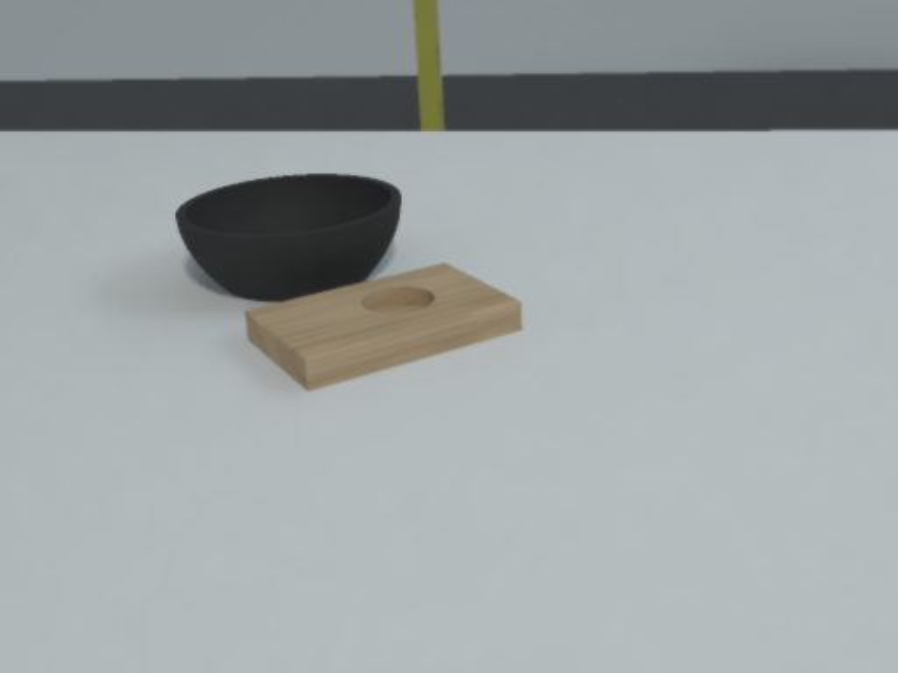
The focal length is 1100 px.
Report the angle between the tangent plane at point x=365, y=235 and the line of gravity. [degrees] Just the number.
11

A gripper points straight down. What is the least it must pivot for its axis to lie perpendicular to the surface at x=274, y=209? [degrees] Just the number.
69

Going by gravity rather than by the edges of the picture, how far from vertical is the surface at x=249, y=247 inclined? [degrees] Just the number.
8

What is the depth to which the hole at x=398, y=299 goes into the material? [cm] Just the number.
0.6

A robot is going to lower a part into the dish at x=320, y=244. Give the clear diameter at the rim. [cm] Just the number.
6.7

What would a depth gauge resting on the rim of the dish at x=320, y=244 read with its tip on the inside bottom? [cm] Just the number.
2.3

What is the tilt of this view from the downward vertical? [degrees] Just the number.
67

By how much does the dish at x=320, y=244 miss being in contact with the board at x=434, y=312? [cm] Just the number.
1.0

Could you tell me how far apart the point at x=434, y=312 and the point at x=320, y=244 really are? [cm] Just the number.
4.7

